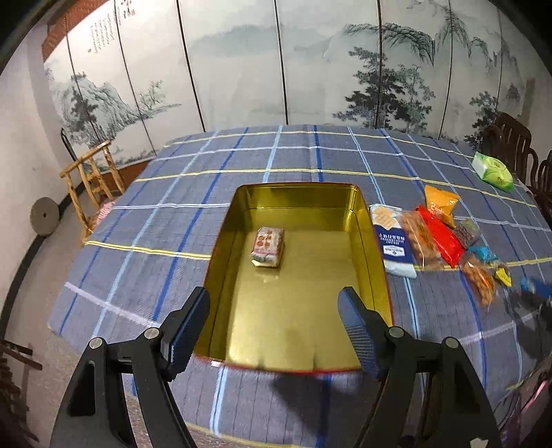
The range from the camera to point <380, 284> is 19 cm.
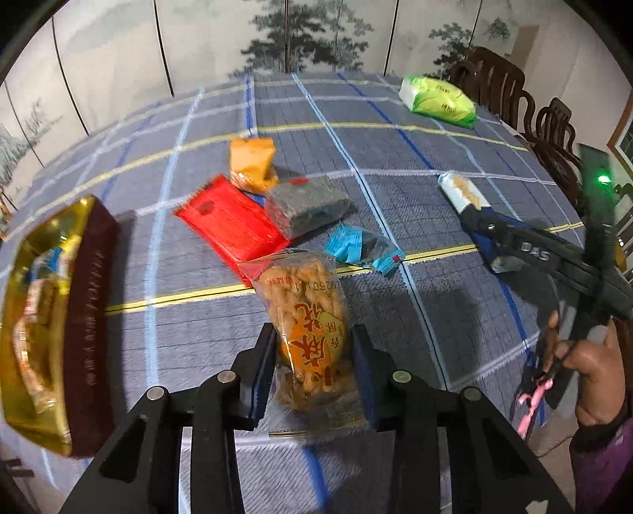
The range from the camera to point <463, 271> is 19 cm.
